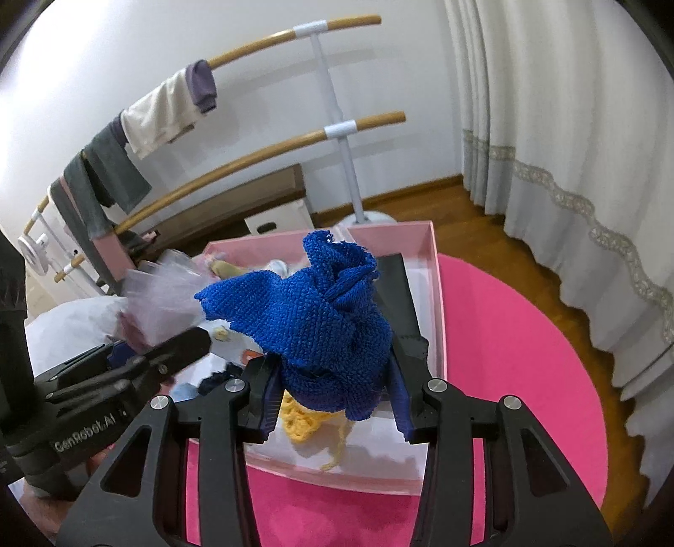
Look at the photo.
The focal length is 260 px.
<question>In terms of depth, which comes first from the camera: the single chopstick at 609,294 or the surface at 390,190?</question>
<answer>I can't see the single chopstick here.</answer>
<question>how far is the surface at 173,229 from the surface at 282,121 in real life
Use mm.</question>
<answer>849 mm</answer>
